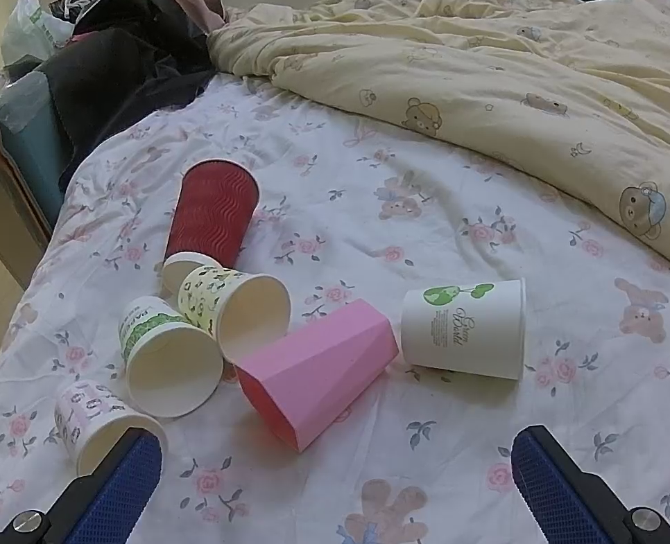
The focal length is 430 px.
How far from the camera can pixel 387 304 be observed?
13.81 inches

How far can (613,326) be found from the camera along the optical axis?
0.919ft

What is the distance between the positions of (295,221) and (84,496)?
0.394m

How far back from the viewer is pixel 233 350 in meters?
0.301

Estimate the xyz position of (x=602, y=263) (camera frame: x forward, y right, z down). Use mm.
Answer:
(326, 236, -12)

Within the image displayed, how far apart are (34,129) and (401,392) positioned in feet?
2.094

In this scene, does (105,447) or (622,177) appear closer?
(105,447)

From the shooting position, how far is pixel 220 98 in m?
0.783

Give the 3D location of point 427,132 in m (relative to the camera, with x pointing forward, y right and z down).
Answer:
(0.514, 0.116, -0.179)

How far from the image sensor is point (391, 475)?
24.3 cm

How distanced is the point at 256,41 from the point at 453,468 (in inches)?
34.85

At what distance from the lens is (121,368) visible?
334 millimetres

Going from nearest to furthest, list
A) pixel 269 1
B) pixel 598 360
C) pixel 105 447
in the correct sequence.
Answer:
1. pixel 105 447
2. pixel 598 360
3. pixel 269 1

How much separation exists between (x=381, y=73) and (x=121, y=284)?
0.431 meters

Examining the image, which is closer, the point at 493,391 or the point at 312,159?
the point at 493,391

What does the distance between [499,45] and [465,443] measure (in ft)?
2.298

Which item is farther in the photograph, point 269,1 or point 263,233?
point 269,1

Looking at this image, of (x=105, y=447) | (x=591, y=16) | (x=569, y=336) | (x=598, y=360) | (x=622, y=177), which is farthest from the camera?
(x=591, y=16)

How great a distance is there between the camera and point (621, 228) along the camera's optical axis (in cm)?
35.1

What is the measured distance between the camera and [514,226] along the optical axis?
37.6 cm

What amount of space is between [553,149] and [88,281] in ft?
1.665

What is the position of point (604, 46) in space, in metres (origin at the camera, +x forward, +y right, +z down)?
(0.560, 0.464, -0.406)

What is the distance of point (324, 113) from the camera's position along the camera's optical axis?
634mm
